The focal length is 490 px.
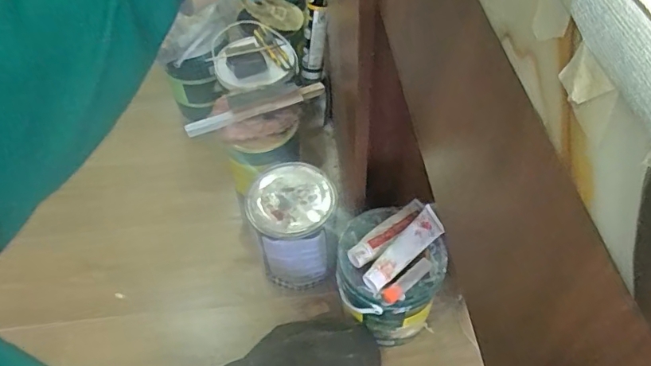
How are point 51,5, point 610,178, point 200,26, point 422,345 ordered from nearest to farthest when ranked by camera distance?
point 610,178 → point 51,5 → point 422,345 → point 200,26

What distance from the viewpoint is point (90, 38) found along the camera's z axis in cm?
22.2

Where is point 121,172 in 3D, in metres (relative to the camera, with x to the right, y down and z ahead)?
(-0.488, -0.026, 1.180)

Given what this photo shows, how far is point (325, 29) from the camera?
111.0cm

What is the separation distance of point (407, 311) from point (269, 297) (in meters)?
0.300

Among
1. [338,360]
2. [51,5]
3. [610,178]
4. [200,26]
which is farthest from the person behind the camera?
[200,26]

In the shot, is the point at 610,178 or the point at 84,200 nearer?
the point at 610,178

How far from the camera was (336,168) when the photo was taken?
1160 millimetres

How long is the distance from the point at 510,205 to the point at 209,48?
2.723ft

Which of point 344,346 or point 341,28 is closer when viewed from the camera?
point 344,346

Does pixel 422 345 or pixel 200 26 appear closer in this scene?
pixel 422 345

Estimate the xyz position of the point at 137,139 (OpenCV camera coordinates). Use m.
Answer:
(-0.466, -0.107, 1.223)

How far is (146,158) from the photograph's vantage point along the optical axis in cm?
120.6

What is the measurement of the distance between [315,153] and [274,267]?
1.306 feet

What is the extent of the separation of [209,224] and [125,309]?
241 mm

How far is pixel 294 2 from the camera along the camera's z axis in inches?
49.12

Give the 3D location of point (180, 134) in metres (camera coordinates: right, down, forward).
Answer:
(-0.358, -0.121, 1.216)

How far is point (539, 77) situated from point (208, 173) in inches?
40.62

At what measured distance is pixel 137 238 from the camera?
1069 mm

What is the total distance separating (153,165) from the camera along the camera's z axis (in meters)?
1.194

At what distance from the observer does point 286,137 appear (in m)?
0.960

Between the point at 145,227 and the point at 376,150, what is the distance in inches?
20.99

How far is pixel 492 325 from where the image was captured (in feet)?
1.579
